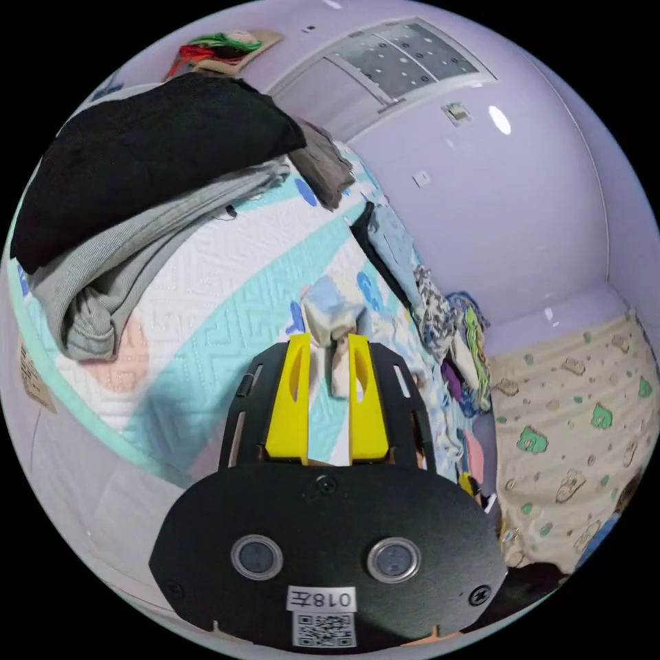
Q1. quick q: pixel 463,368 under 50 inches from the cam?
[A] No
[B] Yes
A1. [B]

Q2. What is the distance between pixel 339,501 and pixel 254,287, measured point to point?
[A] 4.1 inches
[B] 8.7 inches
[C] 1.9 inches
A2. [B]

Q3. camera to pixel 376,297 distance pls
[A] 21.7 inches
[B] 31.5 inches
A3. [A]

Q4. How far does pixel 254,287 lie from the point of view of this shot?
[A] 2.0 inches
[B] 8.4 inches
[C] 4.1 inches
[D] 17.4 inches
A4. [B]

